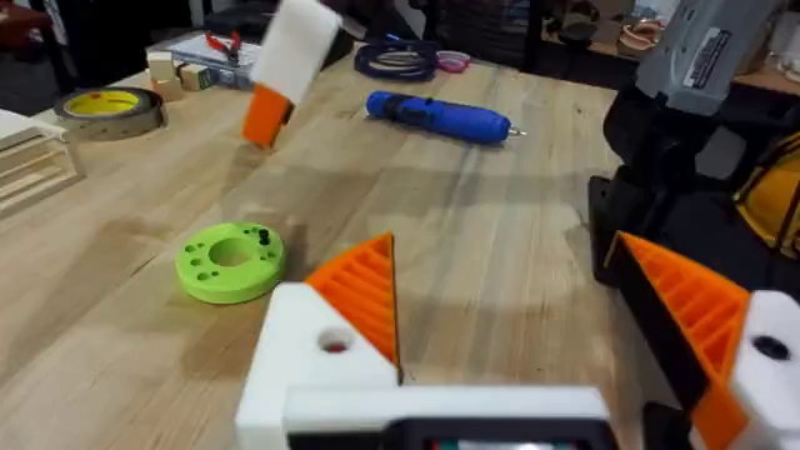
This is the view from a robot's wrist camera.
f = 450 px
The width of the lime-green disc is 84 mm.
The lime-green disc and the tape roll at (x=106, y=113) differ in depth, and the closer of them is the lime-green disc.
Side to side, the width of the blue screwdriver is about 42 mm.
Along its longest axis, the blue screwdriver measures 237 mm.
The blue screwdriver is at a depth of 605 mm.
